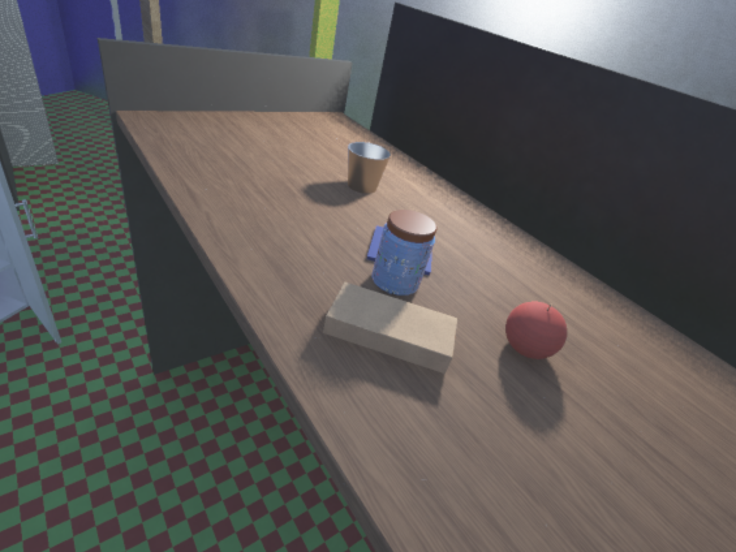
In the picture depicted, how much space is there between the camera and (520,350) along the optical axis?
0.552 metres

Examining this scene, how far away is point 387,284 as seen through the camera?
2.010 feet

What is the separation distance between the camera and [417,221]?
0.590 meters

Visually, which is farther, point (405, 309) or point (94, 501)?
point (94, 501)

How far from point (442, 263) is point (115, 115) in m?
0.848

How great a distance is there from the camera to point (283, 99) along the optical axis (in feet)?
3.929

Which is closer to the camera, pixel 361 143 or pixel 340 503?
pixel 361 143

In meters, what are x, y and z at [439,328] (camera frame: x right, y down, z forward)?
(0.093, 0.069, 0.537)

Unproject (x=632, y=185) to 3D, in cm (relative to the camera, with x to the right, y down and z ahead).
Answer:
(53.6, -18.2, 83.6)

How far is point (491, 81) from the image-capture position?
1.040 meters

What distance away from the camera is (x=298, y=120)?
1185 mm

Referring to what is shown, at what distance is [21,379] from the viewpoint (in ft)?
4.637

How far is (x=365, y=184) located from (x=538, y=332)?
0.487 m

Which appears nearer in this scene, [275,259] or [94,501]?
[275,259]

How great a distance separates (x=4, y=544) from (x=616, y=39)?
3259 millimetres

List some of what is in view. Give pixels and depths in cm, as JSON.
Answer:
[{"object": "jar", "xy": [404, 251], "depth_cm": 57.4}, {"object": "cup", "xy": [366, 168], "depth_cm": 84.4}, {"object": "box", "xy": [392, 327], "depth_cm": 52.1}]

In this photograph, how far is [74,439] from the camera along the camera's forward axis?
4.235 feet

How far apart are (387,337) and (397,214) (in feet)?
0.617
